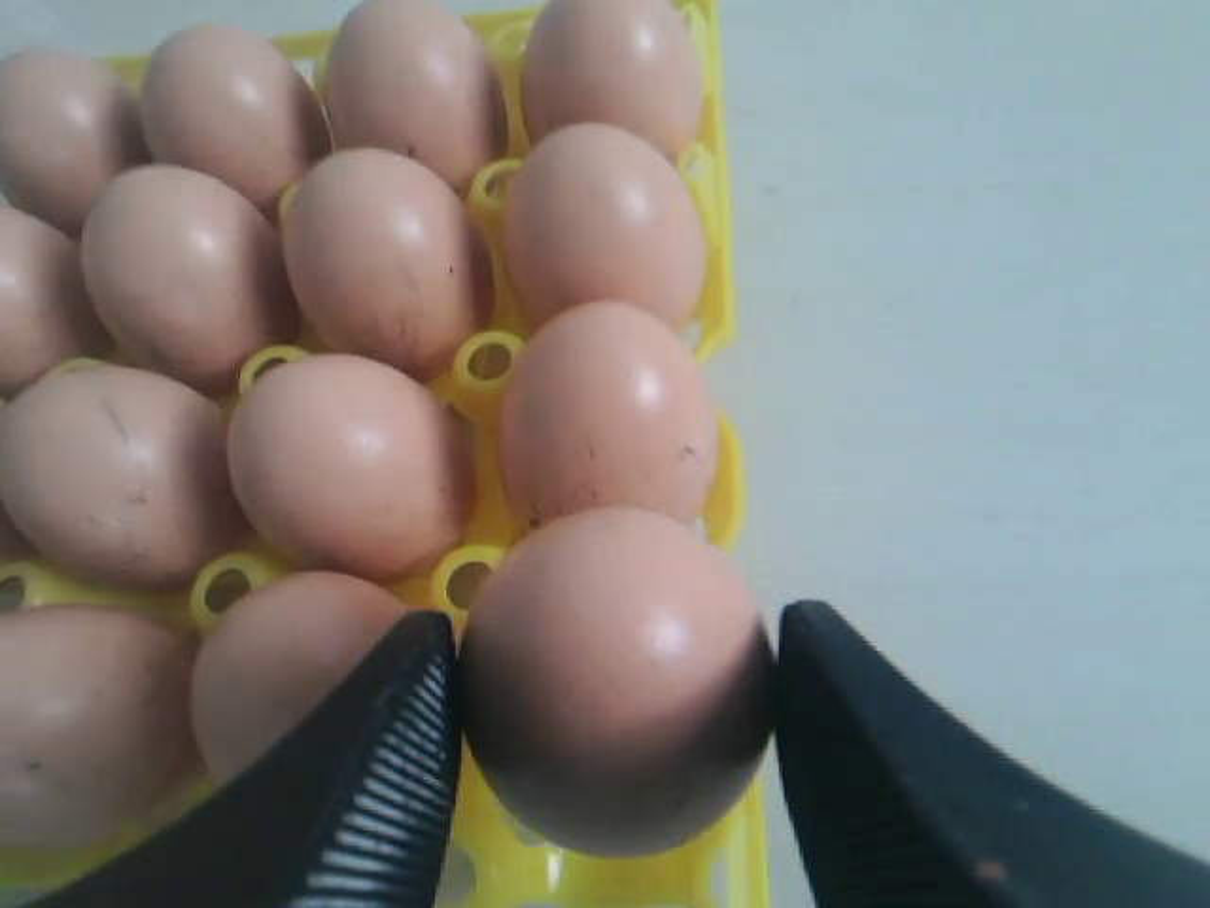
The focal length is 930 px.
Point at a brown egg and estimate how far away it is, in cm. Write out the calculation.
Position in the image: (388, 263)
Edges: (284, 224), (491, 295)
Span in the image = sqrt((491 - 284)^2 + (295 - 224)^2) = 219 px
Actual span: about 4.4 cm
Distance = focal length * actual span / span in the image = 930 * 4.4 / 219 = 18.7 cm
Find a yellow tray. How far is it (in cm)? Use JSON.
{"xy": [501, 869], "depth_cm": 15.2}
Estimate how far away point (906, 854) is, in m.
0.071
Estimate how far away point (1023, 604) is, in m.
0.199
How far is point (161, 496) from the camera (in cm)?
17.4
